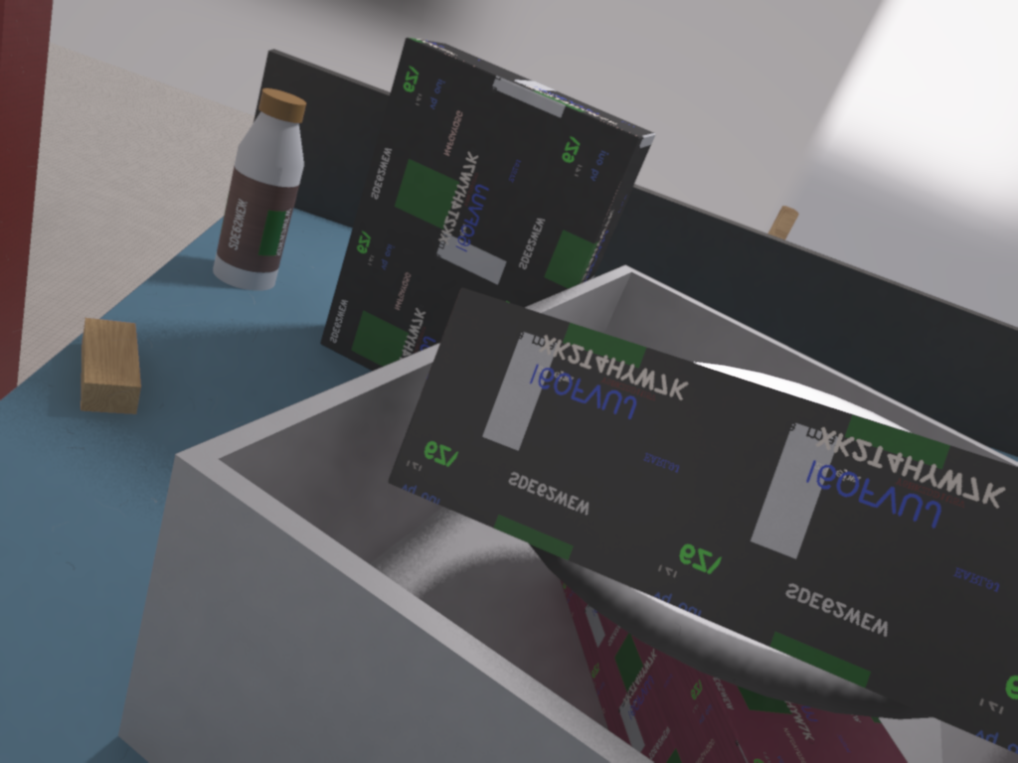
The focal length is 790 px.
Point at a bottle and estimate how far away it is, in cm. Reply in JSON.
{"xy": [261, 195], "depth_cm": 56.0}
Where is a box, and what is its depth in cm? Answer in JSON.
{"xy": [475, 201], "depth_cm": 48.8}
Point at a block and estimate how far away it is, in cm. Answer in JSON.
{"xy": [109, 367], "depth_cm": 41.9}
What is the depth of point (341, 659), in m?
0.211
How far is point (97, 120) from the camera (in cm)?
349.8
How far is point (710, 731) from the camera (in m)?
0.280
